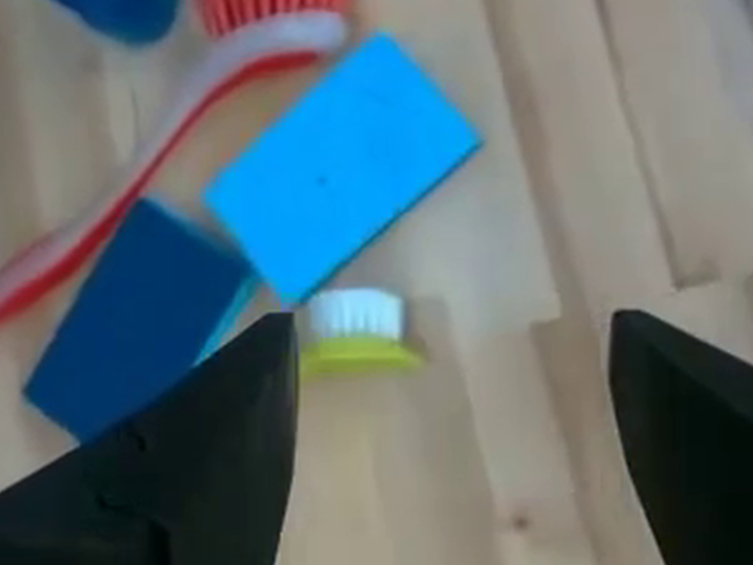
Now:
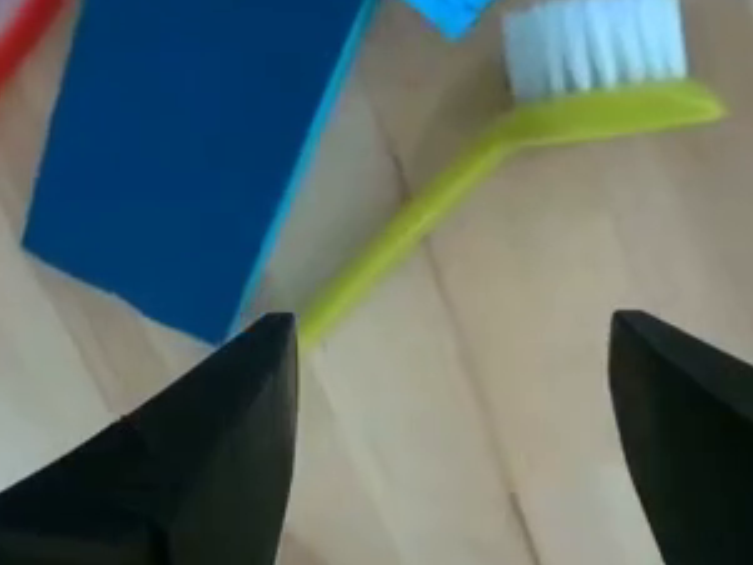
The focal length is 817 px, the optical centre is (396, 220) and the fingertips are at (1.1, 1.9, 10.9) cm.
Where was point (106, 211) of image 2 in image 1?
[78, 377]
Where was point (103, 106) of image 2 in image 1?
[94, 316]
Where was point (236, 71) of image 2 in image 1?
[170, 305]
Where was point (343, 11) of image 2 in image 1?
[234, 281]
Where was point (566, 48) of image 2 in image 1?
[341, 313]
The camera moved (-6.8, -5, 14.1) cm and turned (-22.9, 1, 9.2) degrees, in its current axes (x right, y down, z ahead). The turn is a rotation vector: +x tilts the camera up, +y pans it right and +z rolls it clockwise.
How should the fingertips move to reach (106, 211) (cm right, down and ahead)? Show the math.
Same point in image 1: (78, 377)
Lens distortion: small
With the camera's turn undone = (78, 377) rotated by (22.9, -1, -9.2) degrees = (67, 98)
Shift in y = 98 - 211 = -113 px
Pixels from centre = 98 - 220 = -122 px
Depth = (focal length * move down - pixels from centre * move ahead) / shift = (817 * (-5) - (-122) * 14.1) / (-113) = (-4085 - (-1720.2)) / (-113) = -2364.8 / (-113) = 20.9 cm
Right of the camera = (x - centre x) * depth / focal length = (106 - 396) * 20.9 / 817 = -7.4 cm
Down from the camera = (y - centre y) * depth / focal length = (211 - 220) * 20.9 / 817 = -0.2 cm
Offset = (right, down, depth) - fingertips = (-7.4, -0.2, 20.9) - (1.1, 1.9, 10.9) = (-8.5, -2.1, 10.0) cm
If I closed now, would that point be between the fingertips? no
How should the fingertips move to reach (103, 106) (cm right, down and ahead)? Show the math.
Same point in image 1: (94, 316)
Lens distortion: small
With the camera's turn undone = (94, 316) rotated by (22.9, -1, -9.2) degrees = (64, 35)
Shift in y = 35 - 106 = -71 px
Pixels from centre = 35 - 220 = -185 px
Depth = (focal length * move down - pixels from centre * move ahead) / shift = (817 * (-5) - (-185) * 14.1) / (-71) = (-4085 - (-2608.5)) / (-71) = -1476.5 / (-71) = 20.8 cm
Right of the camera = (x - centre x) * depth / focal length = (103 - 396) * 20.8 / 817 = -7.5 cm
Down from the camera = (y - centre y) * depth / focal length = (106 - 220) * 20.8 / 817 = -2.9 cm
Offset = (right, down, depth) - fingertips = (-7.5, -2.9, 20.8) - (1.1, 1.9, 10.9) = (-8.6, -4.8, 9.9) cm
If I closed now, would that point be between the fingertips? no
